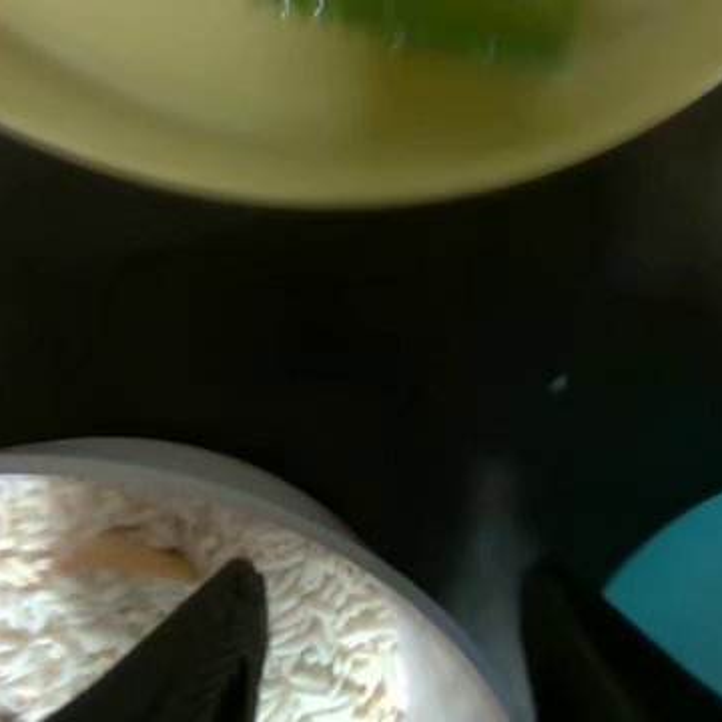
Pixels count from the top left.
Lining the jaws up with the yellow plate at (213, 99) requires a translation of two centimetres left and seven centimetres up.
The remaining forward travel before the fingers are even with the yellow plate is three centimetres.
